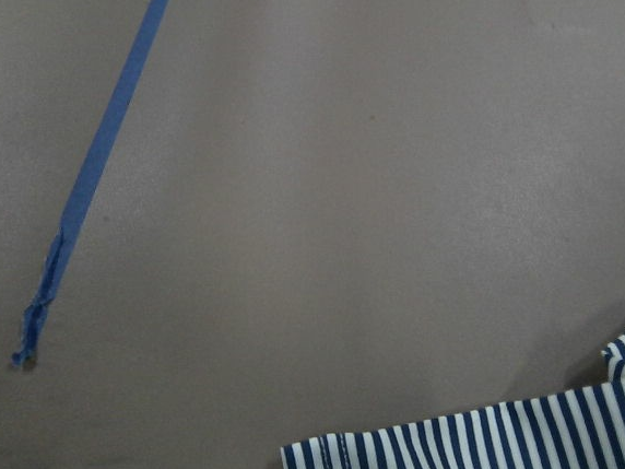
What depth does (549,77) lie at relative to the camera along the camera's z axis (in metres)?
0.260

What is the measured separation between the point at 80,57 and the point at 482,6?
0.215 metres

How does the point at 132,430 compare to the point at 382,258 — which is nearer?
the point at 132,430

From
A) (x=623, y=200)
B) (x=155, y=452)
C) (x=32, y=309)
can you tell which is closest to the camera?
(x=155, y=452)

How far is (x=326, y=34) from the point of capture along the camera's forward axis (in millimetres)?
269

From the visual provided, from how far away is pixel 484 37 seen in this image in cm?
27.1

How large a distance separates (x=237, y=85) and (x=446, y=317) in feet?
0.486

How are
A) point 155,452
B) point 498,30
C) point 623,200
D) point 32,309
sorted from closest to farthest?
point 155,452
point 32,309
point 623,200
point 498,30

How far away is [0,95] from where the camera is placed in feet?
0.807

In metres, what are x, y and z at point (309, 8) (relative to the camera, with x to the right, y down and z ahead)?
(-0.001, -0.122, 0.278)

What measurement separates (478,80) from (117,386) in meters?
0.217

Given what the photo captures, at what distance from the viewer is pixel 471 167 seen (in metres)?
0.233

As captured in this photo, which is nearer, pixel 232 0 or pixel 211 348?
pixel 211 348

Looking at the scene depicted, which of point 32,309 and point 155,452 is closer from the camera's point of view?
point 155,452

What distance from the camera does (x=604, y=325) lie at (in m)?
0.200

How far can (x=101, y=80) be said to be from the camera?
0.251 meters

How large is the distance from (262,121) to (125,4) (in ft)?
0.356

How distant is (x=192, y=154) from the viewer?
0.762 ft

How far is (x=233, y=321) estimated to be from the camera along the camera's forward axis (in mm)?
197

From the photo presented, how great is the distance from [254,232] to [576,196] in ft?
0.476

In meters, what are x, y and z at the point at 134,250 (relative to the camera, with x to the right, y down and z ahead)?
(-0.073, 0.007, 0.210)

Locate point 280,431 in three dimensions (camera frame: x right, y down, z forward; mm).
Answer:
(-11, 70, 179)

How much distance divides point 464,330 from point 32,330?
0.547 feet
